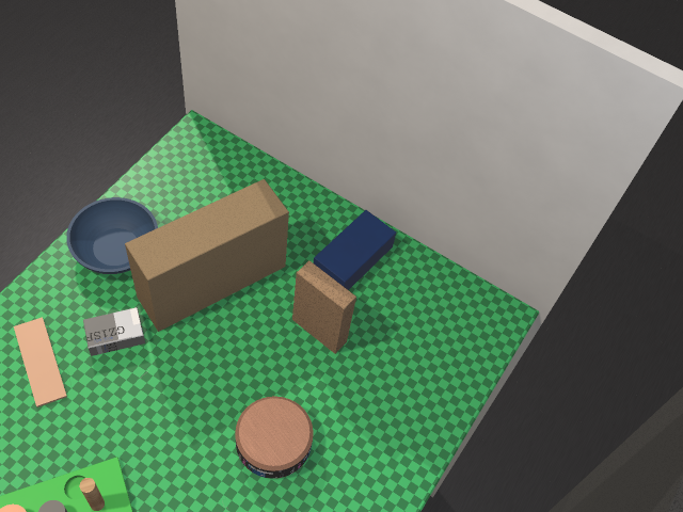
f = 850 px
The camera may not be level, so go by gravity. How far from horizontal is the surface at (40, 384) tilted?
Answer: 0 degrees
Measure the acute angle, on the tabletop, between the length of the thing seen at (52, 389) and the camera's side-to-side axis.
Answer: 66 degrees
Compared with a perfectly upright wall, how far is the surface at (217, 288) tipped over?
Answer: 0 degrees
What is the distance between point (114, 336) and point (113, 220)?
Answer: 17 centimeters
